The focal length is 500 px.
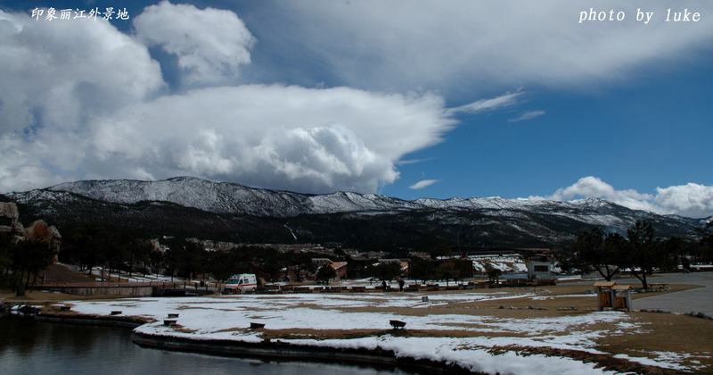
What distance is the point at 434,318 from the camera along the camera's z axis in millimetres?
33000

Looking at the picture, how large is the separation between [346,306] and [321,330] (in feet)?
56.9

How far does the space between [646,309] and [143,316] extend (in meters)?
36.1

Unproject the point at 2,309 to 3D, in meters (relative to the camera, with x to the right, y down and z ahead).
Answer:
(-33.89, 11.64, 48.12)

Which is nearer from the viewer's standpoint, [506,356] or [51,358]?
[506,356]

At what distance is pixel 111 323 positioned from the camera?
128 feet

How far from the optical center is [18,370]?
870 inches

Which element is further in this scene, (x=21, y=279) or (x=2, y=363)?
(x=21, y=279)

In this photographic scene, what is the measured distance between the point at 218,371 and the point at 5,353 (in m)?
12.8

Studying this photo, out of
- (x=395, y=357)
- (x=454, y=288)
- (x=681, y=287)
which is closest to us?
(x=395, y=357)

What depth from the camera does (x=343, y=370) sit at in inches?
877

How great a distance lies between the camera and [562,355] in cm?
1844

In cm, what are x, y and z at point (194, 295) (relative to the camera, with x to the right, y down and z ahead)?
(-2161, 1434, 6719)

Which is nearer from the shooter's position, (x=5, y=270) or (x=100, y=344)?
(x=100, y=344)

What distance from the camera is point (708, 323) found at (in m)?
24.5

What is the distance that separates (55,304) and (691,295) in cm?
5793

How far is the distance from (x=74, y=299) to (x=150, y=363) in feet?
129

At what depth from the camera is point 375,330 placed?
2720 cm

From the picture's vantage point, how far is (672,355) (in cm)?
1725

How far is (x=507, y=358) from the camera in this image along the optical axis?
1916 centimetres

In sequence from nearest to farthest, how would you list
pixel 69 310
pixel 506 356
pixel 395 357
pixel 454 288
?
pixel 506 356 → pixel 395 357 → pixel 69 310 → pixel 454 288

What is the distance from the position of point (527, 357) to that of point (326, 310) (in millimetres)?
24592

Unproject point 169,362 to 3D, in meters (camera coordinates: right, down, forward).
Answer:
(-9.01, 8.41, 24.28)
